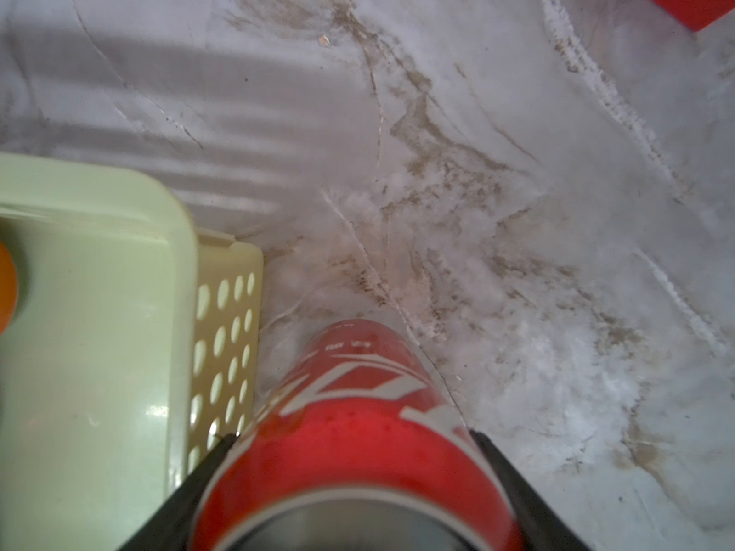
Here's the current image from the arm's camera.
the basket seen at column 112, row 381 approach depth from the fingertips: 5 cm
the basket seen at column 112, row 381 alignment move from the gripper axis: Left 12 cm, down 3 cm
